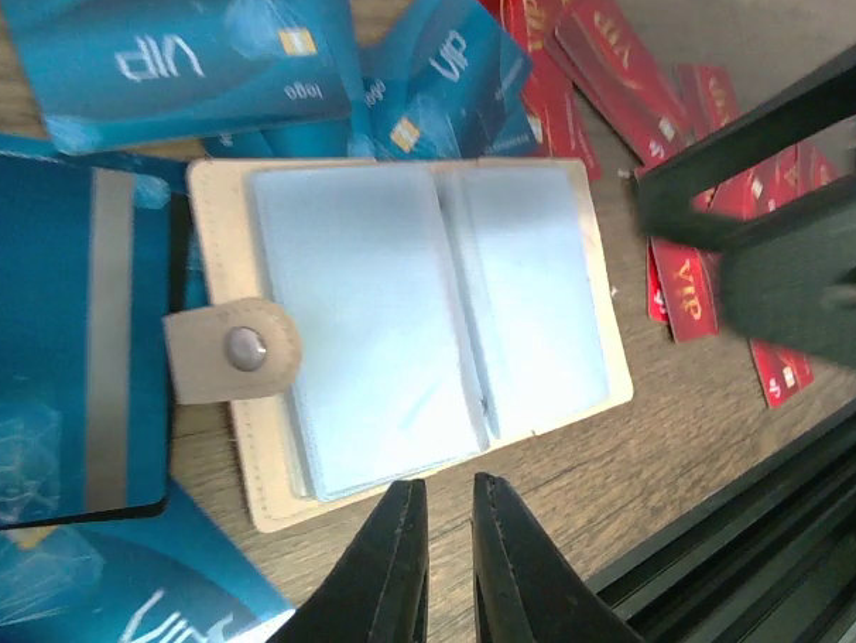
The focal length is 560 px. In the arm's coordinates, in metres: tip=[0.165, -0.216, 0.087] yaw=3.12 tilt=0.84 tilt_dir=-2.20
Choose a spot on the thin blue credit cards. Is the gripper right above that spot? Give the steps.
Thin blue credit cards: pixel (174, 36)
Spot straight below the gripper: (314, 482)
Gap right in the picture ~ -0.048 m
Gap up in the picture ~ 0.125 m
Picture right, in the arm's axes = (cos(yaw), sin(yaw)) = (cos(3.12), sin(3.12)) = (-1.000, 0.022)
Picture up, in the arm's axes = (-sin(yaw), cos(yaw)) = (-0.022, -1.000)
Move = gap right * picture right + gap up * picture up = -0.048 * (-1.000, 0.022) + 0.125 * (-0.022, -1.000) = (0.045, -0.126) m
New position = tip + move = (0.165, -0.216) + (0.045, -0.126) = (0.210, -0.342) m
Length of the move = sqrt(0.045**2 + (-0.126)**2) = 0.134 m
Lined up (within 0.02 m)? 0.134 >= 0.02, so no
